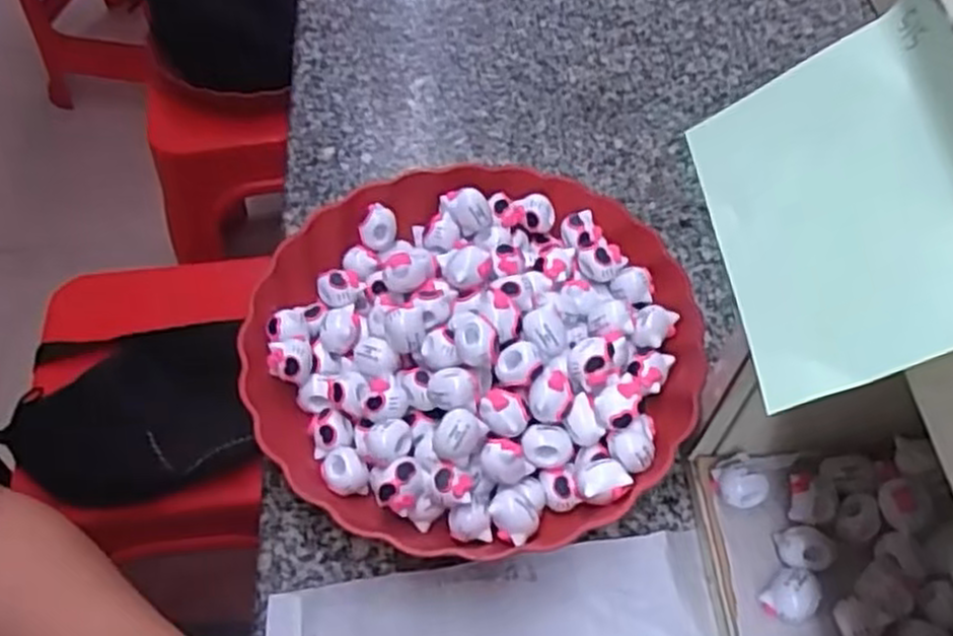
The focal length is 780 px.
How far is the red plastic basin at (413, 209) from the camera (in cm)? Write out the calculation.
Edge pixels: (239, 356), (707, 356)
Real size ~ 26.3 cm
Apparent size = 707 - 239 = 468 px
Depth = focal length * real size / apparent size = 780 * 26.3 / 468 = 43.8 cm
